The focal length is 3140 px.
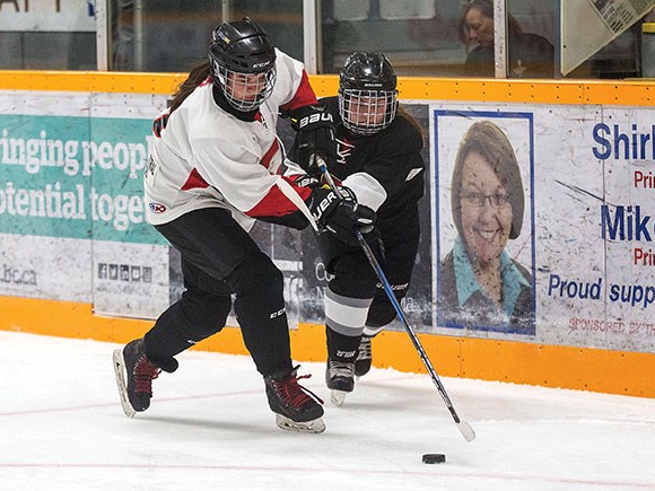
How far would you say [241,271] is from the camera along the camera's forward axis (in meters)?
8.83

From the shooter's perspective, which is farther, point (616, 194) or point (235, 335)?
point (235, 335)

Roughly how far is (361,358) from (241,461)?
73.0 inches

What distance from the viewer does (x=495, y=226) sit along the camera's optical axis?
10468mm

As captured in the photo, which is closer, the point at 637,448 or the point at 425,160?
the point at 637,448

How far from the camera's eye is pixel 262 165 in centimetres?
886

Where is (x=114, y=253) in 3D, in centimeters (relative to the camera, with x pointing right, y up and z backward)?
(-84, -3, -1238)

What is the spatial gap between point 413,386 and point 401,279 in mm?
713

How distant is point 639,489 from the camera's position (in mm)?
7681

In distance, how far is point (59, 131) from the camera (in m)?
12.6

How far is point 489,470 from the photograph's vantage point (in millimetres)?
8115

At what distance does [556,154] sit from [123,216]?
8.61 feet

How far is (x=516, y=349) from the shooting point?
10422 mm

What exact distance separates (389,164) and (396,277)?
0.51 metres

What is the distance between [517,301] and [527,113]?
0.63 m

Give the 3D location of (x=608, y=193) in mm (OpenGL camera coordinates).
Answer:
(883, 164, -9910)

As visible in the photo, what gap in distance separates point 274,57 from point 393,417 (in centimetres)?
145

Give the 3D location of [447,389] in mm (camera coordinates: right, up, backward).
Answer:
(396, -476, -10365)

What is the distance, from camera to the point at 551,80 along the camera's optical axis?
1023 cm

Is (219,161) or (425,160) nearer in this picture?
(219,161)

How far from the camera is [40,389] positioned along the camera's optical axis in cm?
1067
